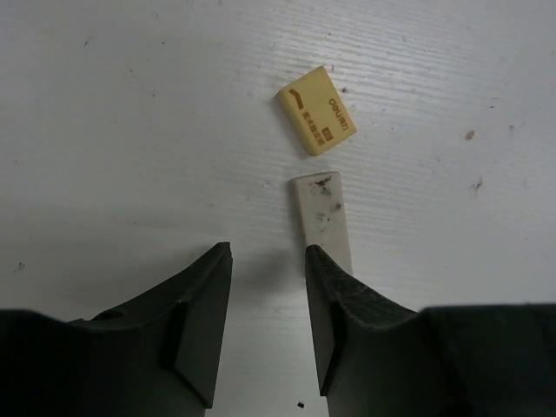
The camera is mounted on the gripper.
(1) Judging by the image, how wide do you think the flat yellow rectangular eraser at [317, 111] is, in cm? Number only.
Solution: 2.4
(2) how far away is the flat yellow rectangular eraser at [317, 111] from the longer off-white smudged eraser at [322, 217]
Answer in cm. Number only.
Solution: 4.6
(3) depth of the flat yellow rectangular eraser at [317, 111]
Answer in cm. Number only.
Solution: 14.4
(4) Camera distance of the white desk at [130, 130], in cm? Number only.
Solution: 14.3
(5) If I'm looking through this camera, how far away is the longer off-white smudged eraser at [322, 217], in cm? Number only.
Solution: 15.3
